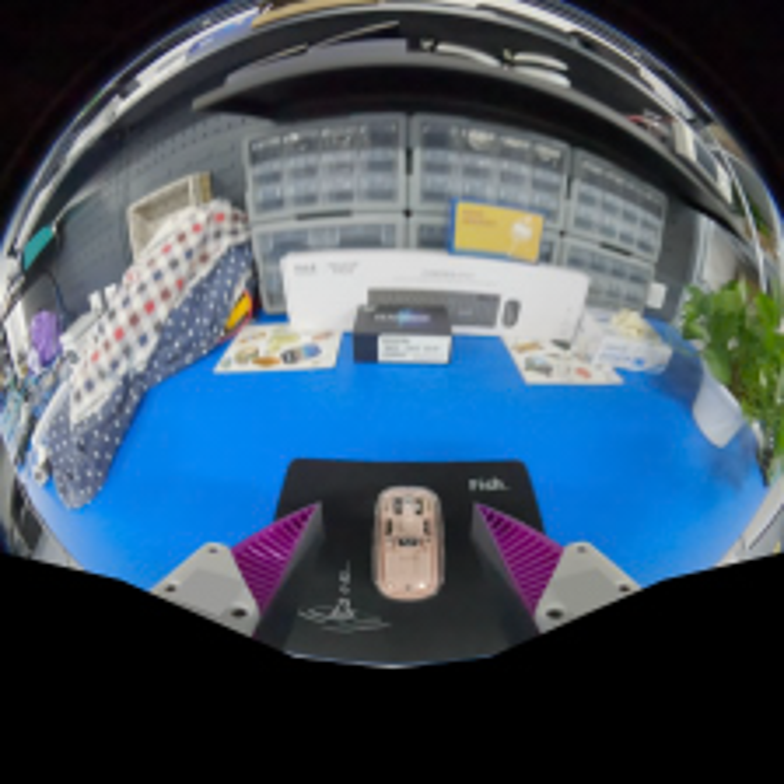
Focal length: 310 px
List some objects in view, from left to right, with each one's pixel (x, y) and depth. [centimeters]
1. illustrated paper card: [257, 348], 50.2 cm
2. clear plastic drawer cabinet: [271, 243], 48.9 cm
3. black mouse pad: [327, 610], 20.0 cm
4. clear plastic drawer cabinet: [355, 162], 40.0 cm
5. small black box: [386, 334], 43.6 cm
6. pink computer mouse: [407, 519], 25.2 cm
7. clear plastic drawer cabinet: [425, 232], 47.8 cm
8. clear plastic drawer cabinet: [470, 159], 38.6 cm
9. white keyboard box: [484, 295], 48.6 cm
10. illustrated paper card: [505, 232], 41.1 cm
11. illustrated paper card: [537, 362], 47.4 cm
12. clear plastic drawer cabinet: [617, 281], 50.1 cm

